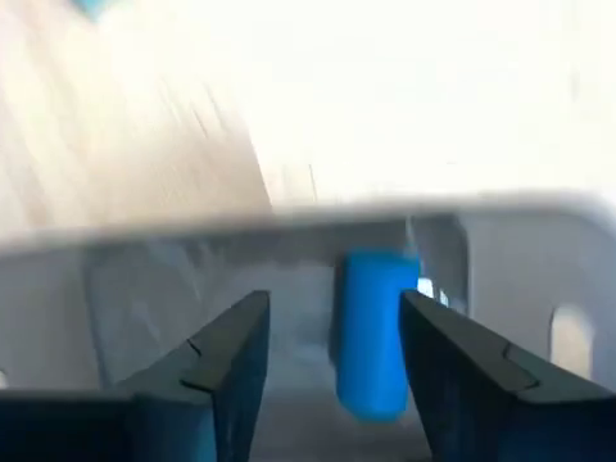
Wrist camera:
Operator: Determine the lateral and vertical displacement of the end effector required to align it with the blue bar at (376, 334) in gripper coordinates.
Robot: 24mm to the right, 47mm down
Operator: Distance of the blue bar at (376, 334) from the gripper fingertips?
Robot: 76mm
